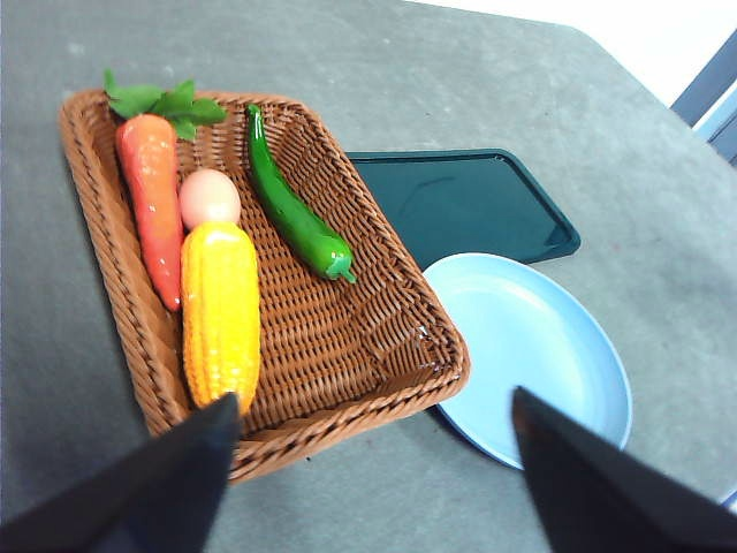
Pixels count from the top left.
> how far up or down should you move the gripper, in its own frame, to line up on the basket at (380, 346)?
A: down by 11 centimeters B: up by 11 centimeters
A
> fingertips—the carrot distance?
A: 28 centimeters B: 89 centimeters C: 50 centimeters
A
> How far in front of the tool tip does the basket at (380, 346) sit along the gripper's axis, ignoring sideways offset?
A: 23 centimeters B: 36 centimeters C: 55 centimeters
A
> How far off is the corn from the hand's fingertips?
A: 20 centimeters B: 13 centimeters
A
